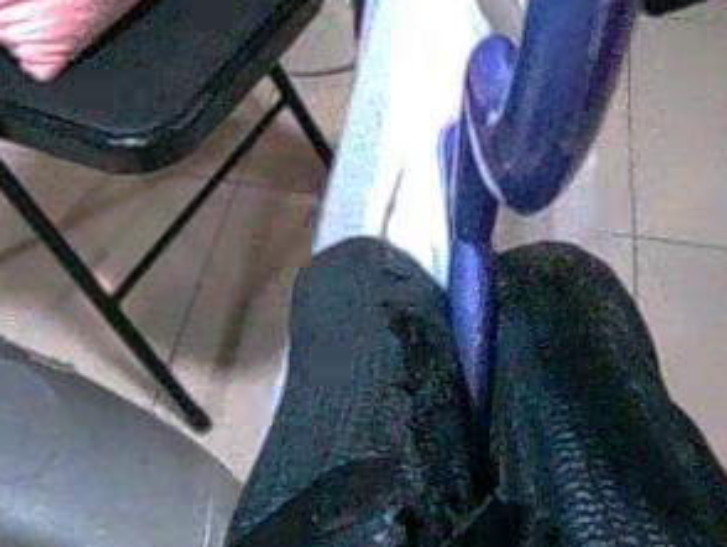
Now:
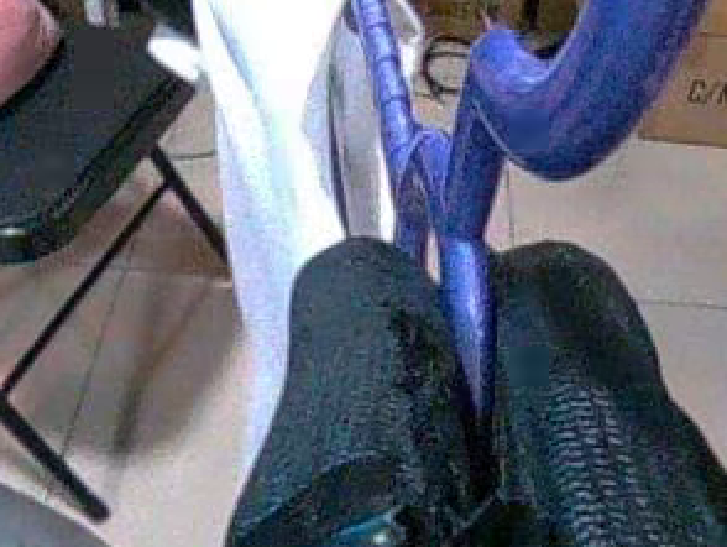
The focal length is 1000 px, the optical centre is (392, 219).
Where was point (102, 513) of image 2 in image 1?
[204, 424]
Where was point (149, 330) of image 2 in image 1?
[258, 247]
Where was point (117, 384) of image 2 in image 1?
[225, 299]
